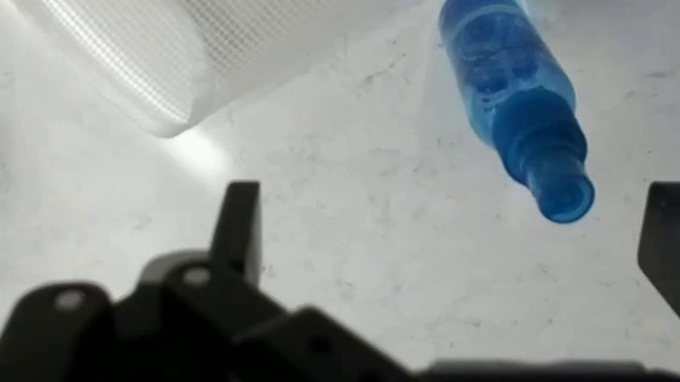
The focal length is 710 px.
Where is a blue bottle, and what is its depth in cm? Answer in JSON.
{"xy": [515, 86], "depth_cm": 20.6}
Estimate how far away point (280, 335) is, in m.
0.093
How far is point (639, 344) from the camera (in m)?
0.362
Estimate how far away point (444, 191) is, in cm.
32.0
